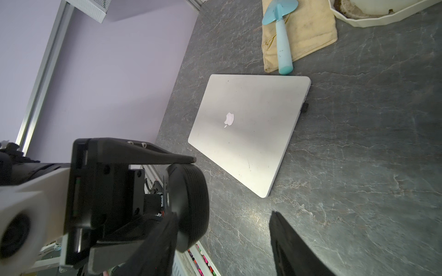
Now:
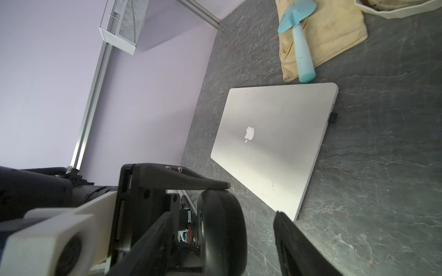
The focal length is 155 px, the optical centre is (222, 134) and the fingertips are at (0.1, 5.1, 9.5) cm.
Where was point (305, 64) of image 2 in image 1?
[285, 57]
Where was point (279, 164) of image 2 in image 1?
[256, 147]
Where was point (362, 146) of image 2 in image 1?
[325, 132]
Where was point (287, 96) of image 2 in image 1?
[267, 86]
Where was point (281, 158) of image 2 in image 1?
[258, 142]
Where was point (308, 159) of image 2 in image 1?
[281, 143]
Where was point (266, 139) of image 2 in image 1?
[244, 124]
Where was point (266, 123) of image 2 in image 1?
[245, 110]
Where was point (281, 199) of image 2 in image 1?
[256, 178]
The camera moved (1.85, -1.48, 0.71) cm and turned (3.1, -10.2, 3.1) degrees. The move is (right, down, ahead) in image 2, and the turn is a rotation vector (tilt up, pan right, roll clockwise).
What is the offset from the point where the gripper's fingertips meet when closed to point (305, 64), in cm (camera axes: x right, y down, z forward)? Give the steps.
Same point in image 1: (285, 57)
Lens distortion: small
With the camera's turn undone = (285, 57) rotated by (-3.1, 10.2, -3.1) degrees = (313, 57)
Shift in x = 313 - 305 = 8 px, too small to triangulate
Estimated depth ≈ 26.0 cm
Right of the camera ≈ 14.0 cm
Down from the camera ≈ -11.0 cm
From the fingertips = (right, down, depth) - fingertips = (14.0, -11.0, 26.0) - (0.1, 5.1, 9.5) = (13.9, -16.1, 16.5) cm
Would closing now pinch that exact spot? no
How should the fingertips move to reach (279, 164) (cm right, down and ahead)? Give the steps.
Same point in image 1: (256, 147)
Lens distortion: small, but non-square pixels can throw off triangulation
Estimated depth ≈ 27.8 cm
Right of the camera ≈ 10.3 cm
Down from the camera ≈ 5.0 cm
From the fingertips = (right, down, depth) - fingertips = (10.3, 5.0, 27.8) - (0.1, 5.1, 9.5) = (10.2, -0.1, 18.3) cm
Would closing now pinch that exact spot? no
